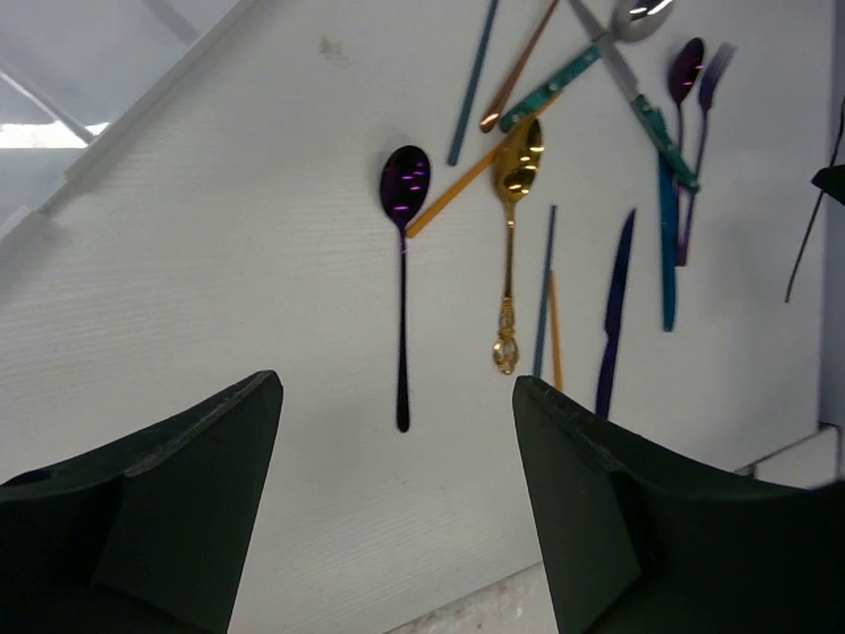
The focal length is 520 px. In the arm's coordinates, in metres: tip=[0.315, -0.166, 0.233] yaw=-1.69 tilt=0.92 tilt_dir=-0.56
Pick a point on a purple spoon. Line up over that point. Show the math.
Purple spoon: pixel (405, 175)
Spot straight below the gripper: (250, 327)
Offset right in the picture ≈ 0.097 m
Offset up in the picture ≈ 0.101 m
Picture right, in the arm's axes = (cos(yaw), sin(yaw)) = (cos(-1.69), sin(-1.69)) = (-0.119, -0.993)
Picture up, in the arm's axes = (-sin(yaw), cos(yaw)) = (0.993, -0.119)
Move = offset right · picture right + offset up · picture up = 0.097 · (-0.119, -0.993) + 0.101 · (0.993, -0.119) = (0.089, -0.108) m
New position = tip + move = (0.315, -0.166) + (0.089, -0.108) = (0.404, -0.274) m
Length of the move = √(0.089² + (-0.108)²) = 0.140 m
Lined up already (within 0.02 m)? 0.140 ≥ 0.02, so no
